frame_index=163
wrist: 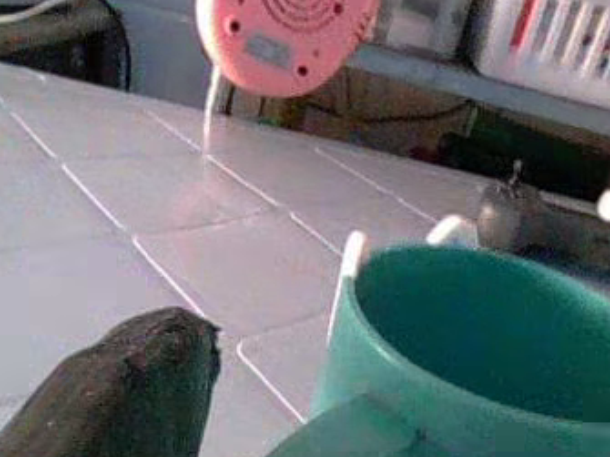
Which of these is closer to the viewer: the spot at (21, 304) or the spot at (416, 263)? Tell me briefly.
That would be the spot at (416, 263).
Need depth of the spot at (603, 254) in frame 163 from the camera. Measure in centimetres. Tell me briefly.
Roughly 46.0 centimetres from the viewpoint.
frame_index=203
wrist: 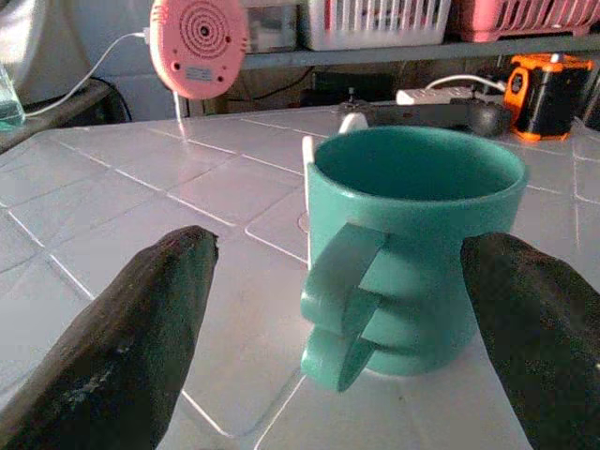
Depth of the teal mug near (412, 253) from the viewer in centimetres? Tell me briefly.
Maybe 12.8 centimetres.
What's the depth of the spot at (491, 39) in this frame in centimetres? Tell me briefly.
Looks like 60.5 centimetres.
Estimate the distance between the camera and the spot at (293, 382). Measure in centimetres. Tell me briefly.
It's about 17.2 centimetres away.
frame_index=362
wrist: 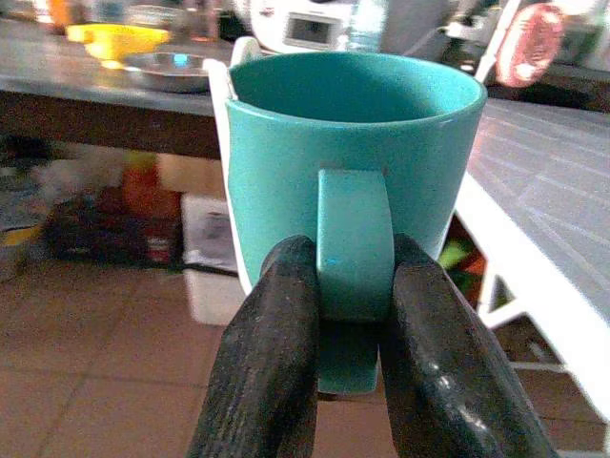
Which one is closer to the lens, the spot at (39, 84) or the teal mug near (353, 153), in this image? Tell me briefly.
The teal mug near (353, 153), by the look of it.
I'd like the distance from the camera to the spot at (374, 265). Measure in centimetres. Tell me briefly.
It's 7.2 centimetres away.
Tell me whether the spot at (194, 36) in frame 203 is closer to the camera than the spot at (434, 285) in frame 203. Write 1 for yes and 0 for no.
0
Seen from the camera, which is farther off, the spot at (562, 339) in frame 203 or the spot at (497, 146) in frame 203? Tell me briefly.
The spot at (497, 146) in frame 203 is the farther one.
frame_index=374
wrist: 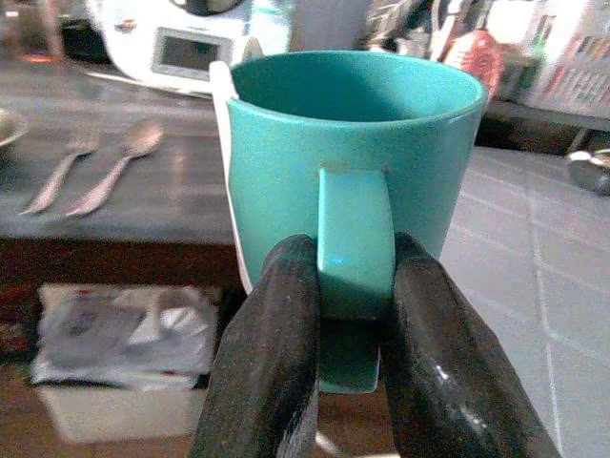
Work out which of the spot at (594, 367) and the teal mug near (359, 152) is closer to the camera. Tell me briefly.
The teal mug near (359, 152) is closer to the camera.
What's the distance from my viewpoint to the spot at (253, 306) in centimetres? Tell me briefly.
Depth: 6.7 centimetres.
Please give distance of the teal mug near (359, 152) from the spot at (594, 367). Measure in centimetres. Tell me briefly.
Around 25.6 centimetres, point to point.
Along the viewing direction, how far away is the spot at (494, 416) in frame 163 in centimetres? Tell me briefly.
Roughly 13.5 centimetres from the viewpoint.
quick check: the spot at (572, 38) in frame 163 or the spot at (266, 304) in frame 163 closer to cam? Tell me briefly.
Should be the spot at (266, 304) in frame 163.
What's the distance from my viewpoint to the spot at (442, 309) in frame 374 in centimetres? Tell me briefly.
It's about 6.4 centimetres away.
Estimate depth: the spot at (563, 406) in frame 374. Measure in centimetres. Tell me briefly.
Close to 21.2 centimetres.
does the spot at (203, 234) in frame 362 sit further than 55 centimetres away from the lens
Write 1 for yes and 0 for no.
1
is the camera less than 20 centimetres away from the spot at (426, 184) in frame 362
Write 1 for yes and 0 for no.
1
